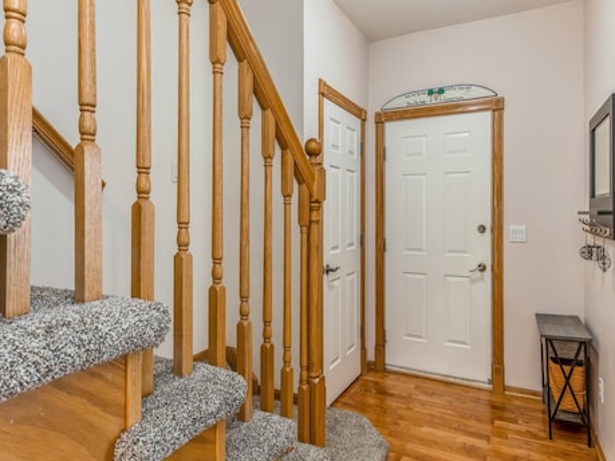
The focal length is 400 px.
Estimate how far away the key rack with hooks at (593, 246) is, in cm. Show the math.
Opposite edges: (579, 211), (605, 272)
True span ≈ 35.8 cm
Span in the image = √((605 - 579)² + (272 - 211)²) = 66 px
Distance = focal length × true span / span in the image = 400 × 35.8 / 66 = 217.0 cm
